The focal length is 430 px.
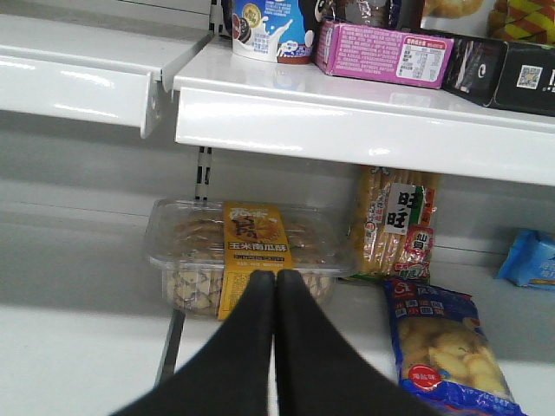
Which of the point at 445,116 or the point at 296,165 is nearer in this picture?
the point at 445,116

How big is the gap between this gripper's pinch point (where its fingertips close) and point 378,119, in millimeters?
134

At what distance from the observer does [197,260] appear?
0.441 metres

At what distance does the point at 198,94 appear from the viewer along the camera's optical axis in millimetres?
213

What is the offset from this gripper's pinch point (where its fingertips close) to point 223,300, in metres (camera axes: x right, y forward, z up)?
(-0.056, 0.340, -0.086)

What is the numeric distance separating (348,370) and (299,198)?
0.577 meters

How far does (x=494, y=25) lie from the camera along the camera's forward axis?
473 millimetres

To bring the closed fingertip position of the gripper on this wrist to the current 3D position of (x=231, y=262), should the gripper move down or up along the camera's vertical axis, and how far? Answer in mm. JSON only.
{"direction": "down", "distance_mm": 42}

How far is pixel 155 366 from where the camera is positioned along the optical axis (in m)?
0.420

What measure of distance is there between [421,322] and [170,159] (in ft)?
1.294

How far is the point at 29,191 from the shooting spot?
63.2 cm

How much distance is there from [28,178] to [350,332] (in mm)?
497

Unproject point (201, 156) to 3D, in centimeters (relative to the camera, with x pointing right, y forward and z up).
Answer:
(-10.8, 62.2, 5.2)

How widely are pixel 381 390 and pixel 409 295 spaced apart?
0.503 m

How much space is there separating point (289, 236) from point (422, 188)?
0.206 m

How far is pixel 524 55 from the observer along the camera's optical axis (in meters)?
0.251

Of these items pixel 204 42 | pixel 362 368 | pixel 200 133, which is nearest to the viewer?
pixel 362 368

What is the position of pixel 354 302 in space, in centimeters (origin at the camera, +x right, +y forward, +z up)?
(10.2, 55.5, -14.4)

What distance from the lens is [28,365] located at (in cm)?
39.8

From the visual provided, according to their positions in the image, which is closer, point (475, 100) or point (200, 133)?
point (200, 133)

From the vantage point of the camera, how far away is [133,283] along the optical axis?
529mm

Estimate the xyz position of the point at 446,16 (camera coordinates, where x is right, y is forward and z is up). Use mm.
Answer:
(190, 482, 197)

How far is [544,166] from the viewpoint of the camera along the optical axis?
0.234 meters

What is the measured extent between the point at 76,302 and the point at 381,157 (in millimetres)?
408

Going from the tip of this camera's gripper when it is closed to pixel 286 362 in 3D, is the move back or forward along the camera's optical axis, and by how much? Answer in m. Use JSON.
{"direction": "back", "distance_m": 0.041}

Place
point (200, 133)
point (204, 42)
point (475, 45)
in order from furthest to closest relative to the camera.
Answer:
point (204, 42) → point (475, 45) → point (200, 133)
